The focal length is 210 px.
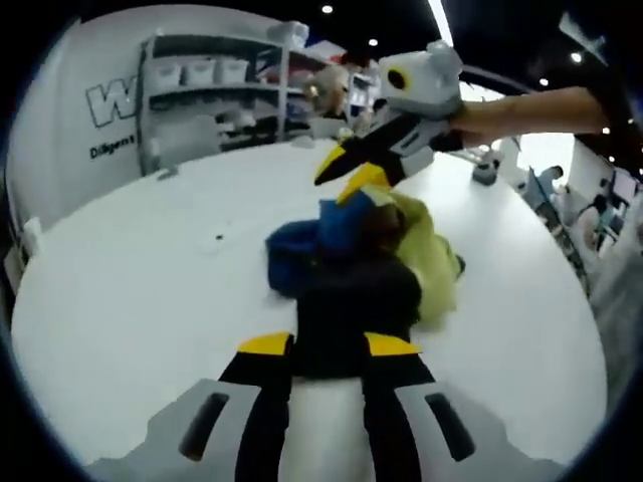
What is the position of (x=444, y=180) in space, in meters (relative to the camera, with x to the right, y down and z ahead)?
(0.390, -0.203, 0.612)

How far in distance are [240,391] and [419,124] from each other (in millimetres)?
235

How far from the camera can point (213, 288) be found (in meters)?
0.173

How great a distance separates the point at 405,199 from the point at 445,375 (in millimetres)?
160

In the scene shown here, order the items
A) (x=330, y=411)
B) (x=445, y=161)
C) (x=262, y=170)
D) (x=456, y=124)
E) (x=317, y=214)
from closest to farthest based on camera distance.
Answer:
(x=330, y=411) → (x=456, y=124) → (x=317, y=214) → (x=262, y=170) → (x=445, y=161)

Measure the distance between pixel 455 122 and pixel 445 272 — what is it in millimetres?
150

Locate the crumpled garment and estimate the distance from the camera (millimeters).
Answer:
[362, 266], 146 millimeters

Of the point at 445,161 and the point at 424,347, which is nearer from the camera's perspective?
the point at 424,347

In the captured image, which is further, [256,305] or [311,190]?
[311,190]

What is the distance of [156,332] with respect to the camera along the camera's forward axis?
0.397 ft

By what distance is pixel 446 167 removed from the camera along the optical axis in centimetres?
87.2

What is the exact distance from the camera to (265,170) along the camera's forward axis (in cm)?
50.9

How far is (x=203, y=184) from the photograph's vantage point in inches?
16.24

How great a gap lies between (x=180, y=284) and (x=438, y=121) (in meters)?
0.296

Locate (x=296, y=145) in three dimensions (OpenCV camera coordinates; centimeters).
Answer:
(-13.8, -44.9, 92.1)

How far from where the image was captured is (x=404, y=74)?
0.139 m

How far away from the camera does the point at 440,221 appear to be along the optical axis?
0.334 meters

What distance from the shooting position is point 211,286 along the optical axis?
17.5cm
